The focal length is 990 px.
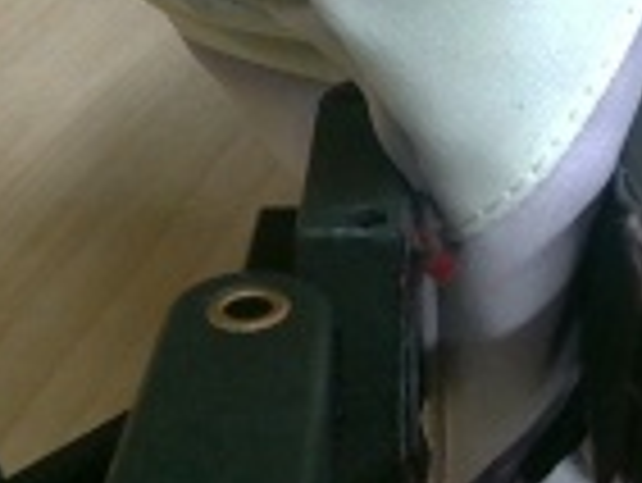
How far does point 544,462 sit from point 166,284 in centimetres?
12.9

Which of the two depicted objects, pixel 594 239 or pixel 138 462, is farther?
pixel 594 239

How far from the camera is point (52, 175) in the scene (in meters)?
0.21

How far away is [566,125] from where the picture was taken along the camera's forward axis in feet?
0.26

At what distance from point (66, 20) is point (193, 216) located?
0.06m

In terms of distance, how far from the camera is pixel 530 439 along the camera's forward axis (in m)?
0.10

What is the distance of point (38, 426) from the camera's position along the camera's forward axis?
199mm

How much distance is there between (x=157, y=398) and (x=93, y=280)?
0.490ft

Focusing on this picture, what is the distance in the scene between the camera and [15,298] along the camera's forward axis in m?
0.20

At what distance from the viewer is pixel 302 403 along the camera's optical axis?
64mm

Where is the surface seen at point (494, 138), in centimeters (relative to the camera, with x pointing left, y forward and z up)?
(-1.4, 7.9, 0.8)

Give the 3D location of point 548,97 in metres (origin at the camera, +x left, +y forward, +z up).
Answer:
(-0.018, 0.077, 0.011)

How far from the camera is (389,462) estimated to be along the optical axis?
0.277 feet

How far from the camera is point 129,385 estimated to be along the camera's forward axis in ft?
0.67

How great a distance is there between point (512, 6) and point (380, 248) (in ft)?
0.07

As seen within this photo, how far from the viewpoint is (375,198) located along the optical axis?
0.08m

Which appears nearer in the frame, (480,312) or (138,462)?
(138,462)

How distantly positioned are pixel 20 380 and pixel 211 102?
0.239 feet

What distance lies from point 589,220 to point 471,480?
2.9cm

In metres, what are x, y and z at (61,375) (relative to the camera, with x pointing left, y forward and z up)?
(0.050, 0.203, -0.026)
